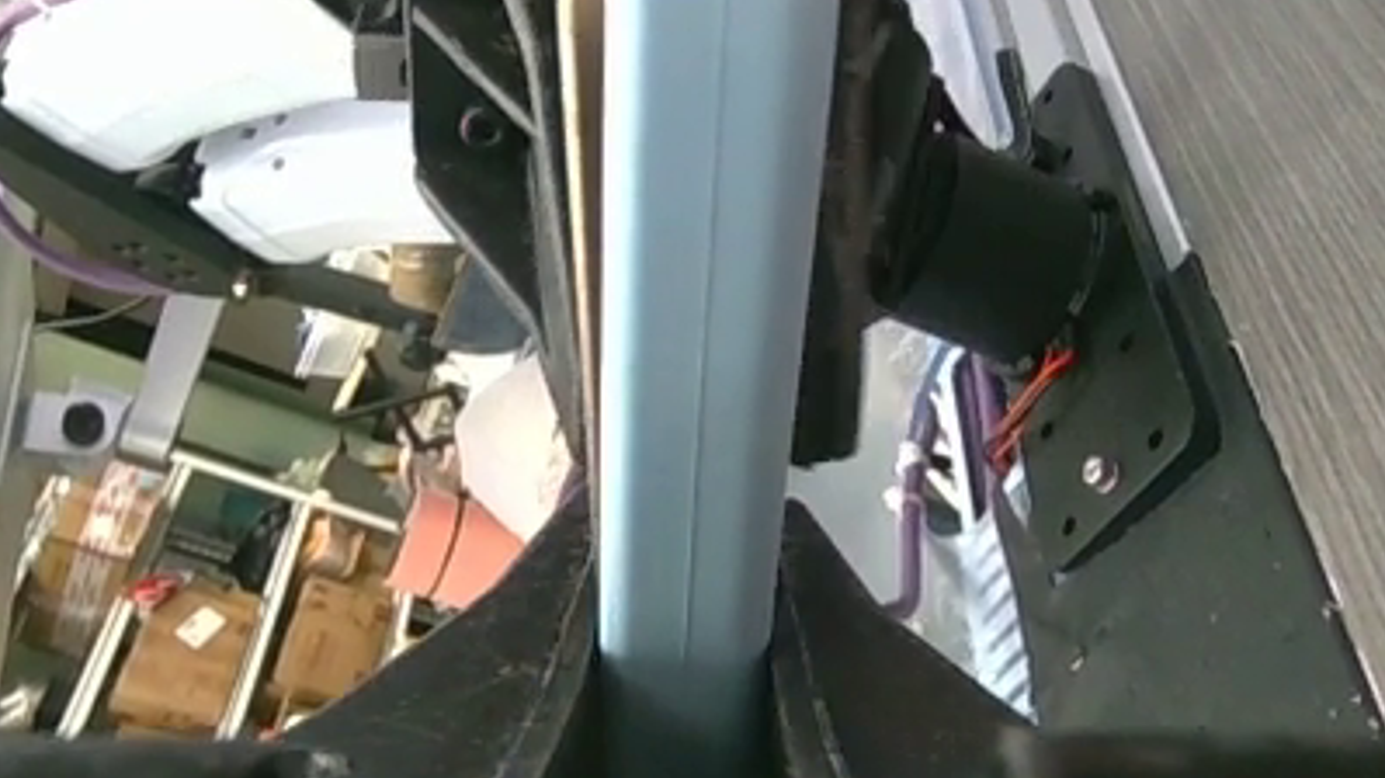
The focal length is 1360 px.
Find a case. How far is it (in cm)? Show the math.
Position in the image: (699, 227)
Endpoints: (598, 402), (793, 402)
Size in pixels = 793 - 598 = 195 px
Actual size ≈ 1.2 cm
Distance from the camera = focal length * actual size / size in pixels = 1360 * 1.2 / 195 = 8.4 cm
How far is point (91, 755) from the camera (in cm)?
3.3
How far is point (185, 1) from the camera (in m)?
0.38
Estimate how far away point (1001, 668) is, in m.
0.41
